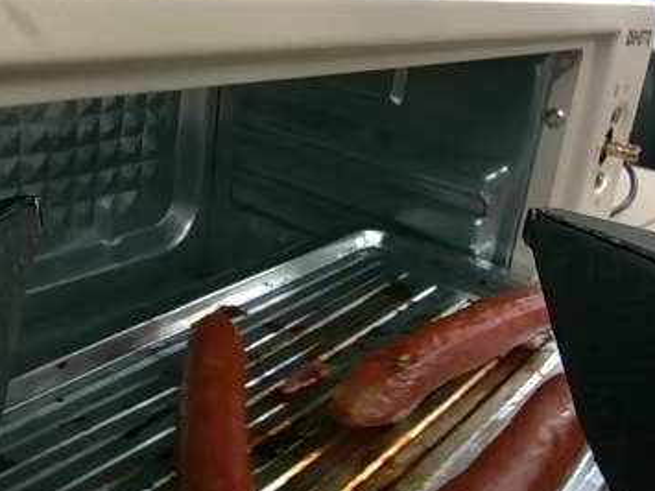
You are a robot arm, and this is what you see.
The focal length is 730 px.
<question>Ranking pixel (652, 323) and pixel (604, 209) by distance from the camera, which comes out farther?</question>
<answer>Pixel (604, 209) lies farther out.</answer>
<question>Depth estimate for pixel (146, 152), please.</question>
<answer>I'd say 0.404m.</answer>
<question>What's the range from the camera to pixel (52, 67)?</question>
<answer>I'd say 0.103m.</answer>
